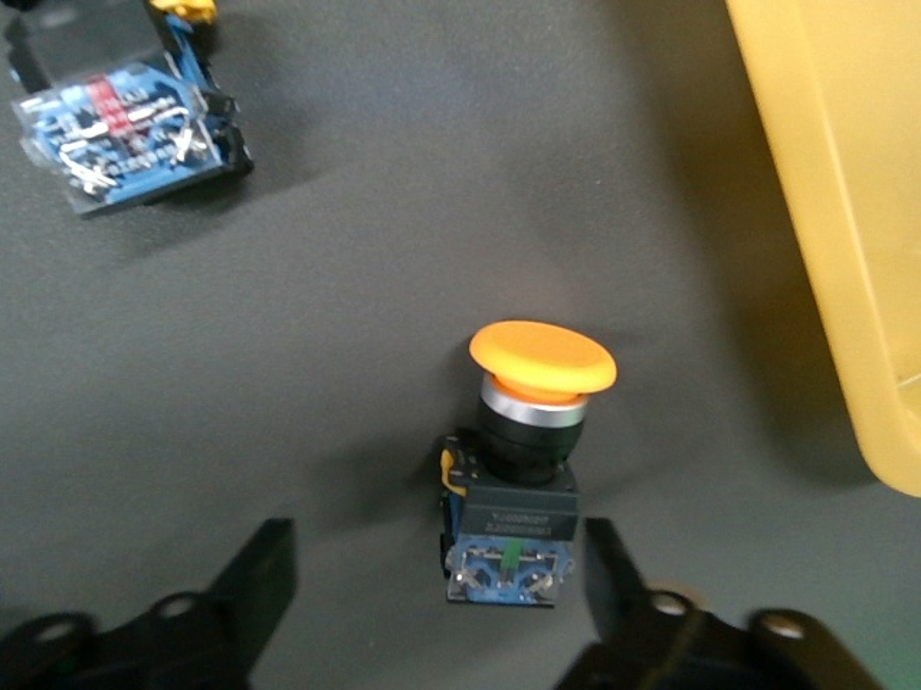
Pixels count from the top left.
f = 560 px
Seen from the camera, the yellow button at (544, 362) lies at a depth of 14.1 cm.
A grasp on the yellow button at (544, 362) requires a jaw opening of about 3.9 cm.
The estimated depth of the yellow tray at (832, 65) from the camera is 15.1 cm.
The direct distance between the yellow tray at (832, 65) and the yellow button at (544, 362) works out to 11.5 cm.
